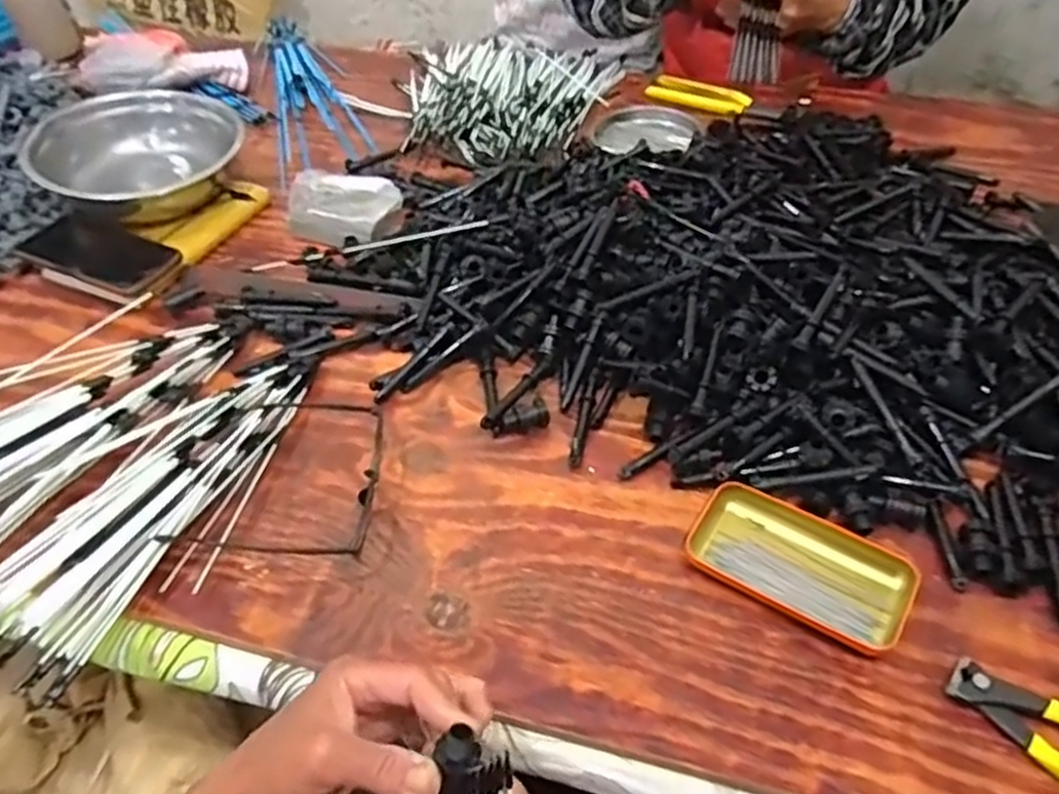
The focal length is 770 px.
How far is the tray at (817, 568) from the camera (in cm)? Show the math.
Endpoints: (697, 518), (908, 616)
Actual size ≈ 15.9 cm
Size in pixels = √((908 − 697)² + (616 − 518)²) = 233 px
Depth = focal length × actual size / size in pixels = 770 × 15.9 / 233 = 52.5 cm
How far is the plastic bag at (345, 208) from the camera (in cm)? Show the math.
Endpoints: (287, 205), (403, 218)
Actual size ≈ 12.3 cm
Size in pixels = √((403 − 287)² + (218 − 205)²) = 117 px
Depth = focal length × actual size / size in pixels = 770 × 12.3 / 117 = 80.9 cm
